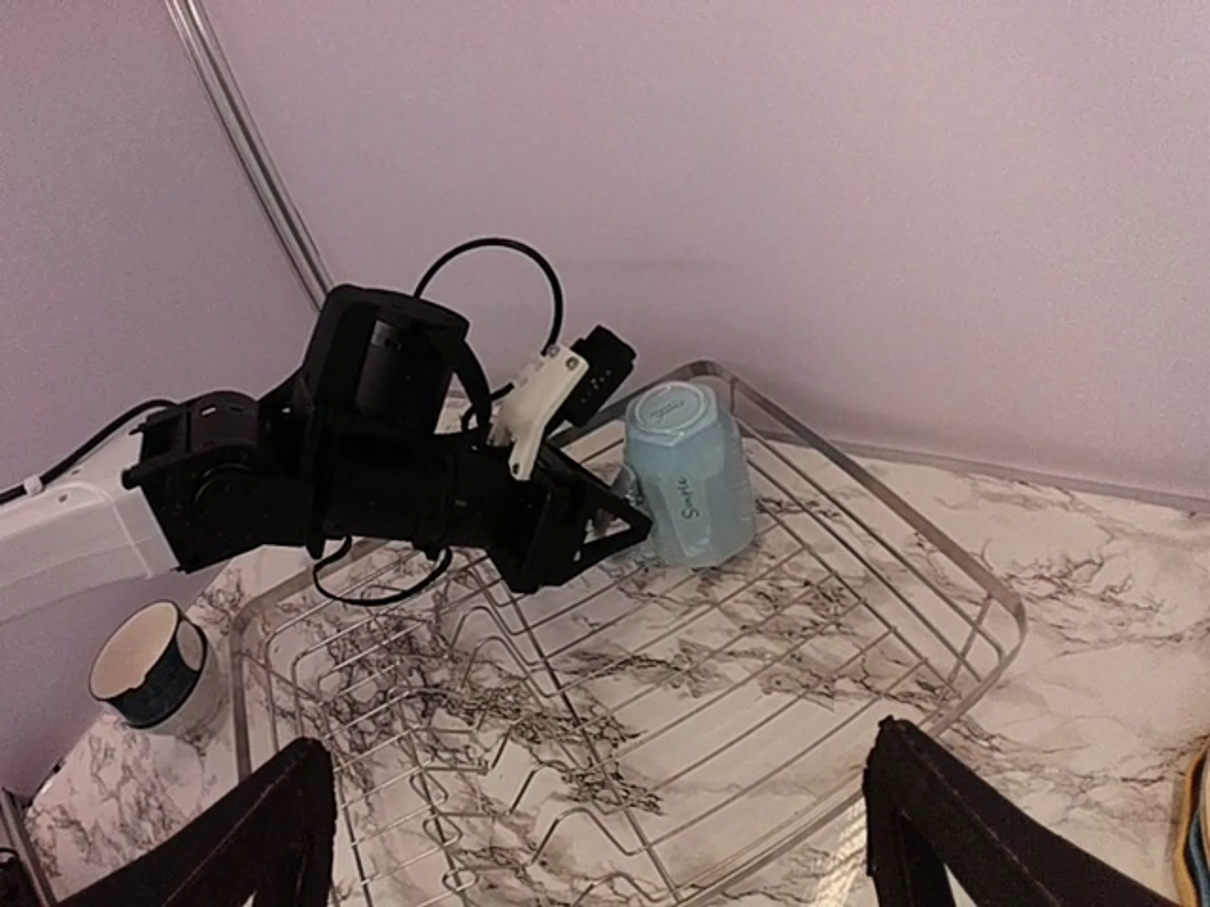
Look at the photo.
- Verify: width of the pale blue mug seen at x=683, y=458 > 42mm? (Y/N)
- Y
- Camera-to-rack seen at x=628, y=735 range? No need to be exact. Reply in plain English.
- About 388mm.
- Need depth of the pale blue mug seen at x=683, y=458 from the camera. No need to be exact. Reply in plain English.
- Close to 390mm.
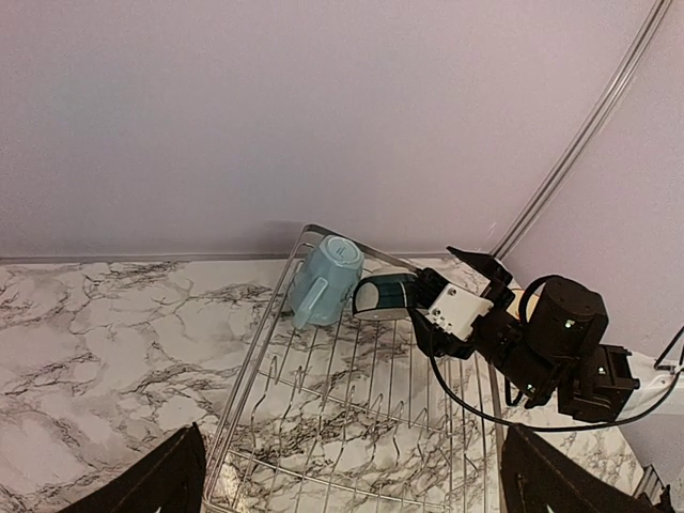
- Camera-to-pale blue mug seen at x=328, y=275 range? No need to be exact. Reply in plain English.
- About 445mm.
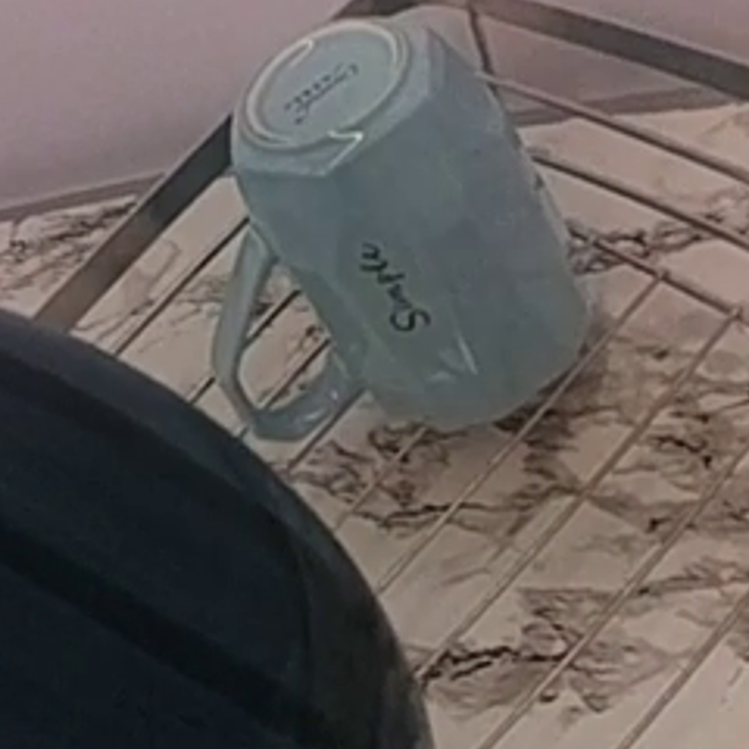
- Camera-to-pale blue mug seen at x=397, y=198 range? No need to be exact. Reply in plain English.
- About 262mm.
